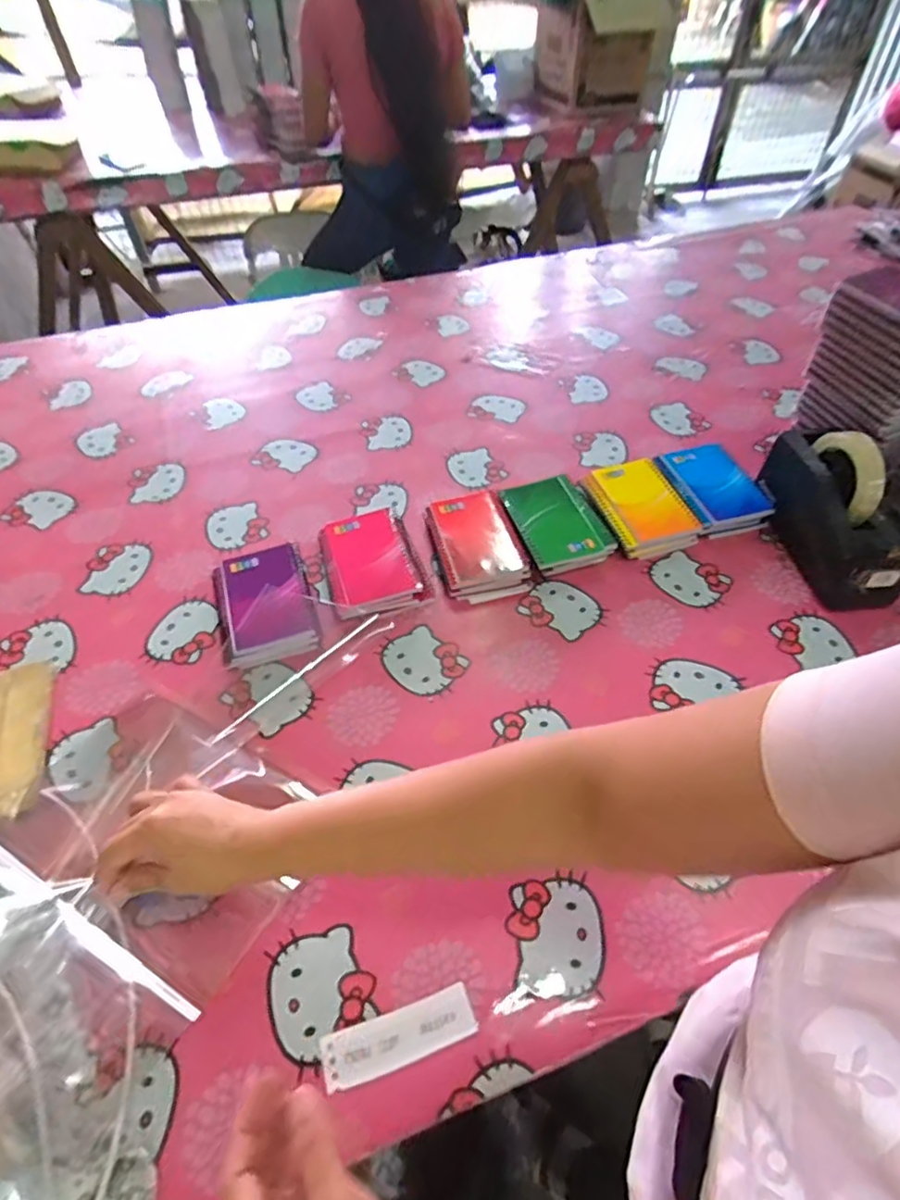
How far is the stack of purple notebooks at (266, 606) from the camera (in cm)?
63.2
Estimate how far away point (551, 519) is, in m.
0.69
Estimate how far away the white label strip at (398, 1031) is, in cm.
41.5
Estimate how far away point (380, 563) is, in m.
0.66
